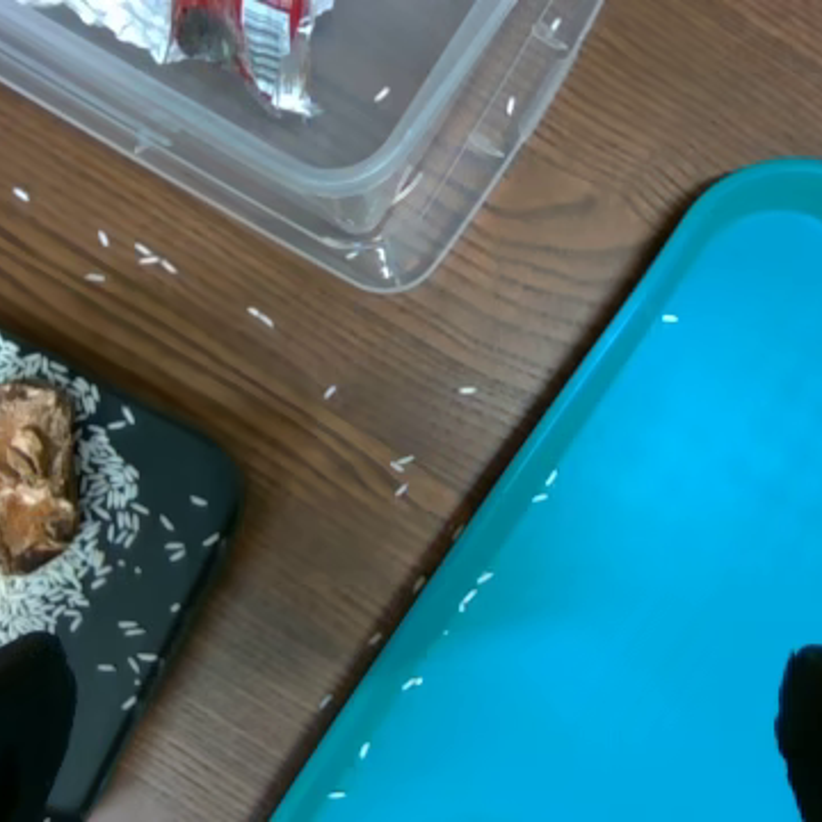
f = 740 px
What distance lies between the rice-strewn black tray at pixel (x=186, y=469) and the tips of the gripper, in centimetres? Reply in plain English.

Distance from the fingertips to the rice-strewn black tray: 19.7 centimeters.

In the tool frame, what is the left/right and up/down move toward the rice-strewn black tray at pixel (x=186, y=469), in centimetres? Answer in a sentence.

The gripper should go 8.8 centimeters to the left and 6.6 centimeters down.

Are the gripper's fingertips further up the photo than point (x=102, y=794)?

Yes.

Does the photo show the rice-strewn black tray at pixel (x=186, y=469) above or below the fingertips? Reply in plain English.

In the photo, the rice-strewn black tray at pixel (x=186, y=469) is above the fingertips.

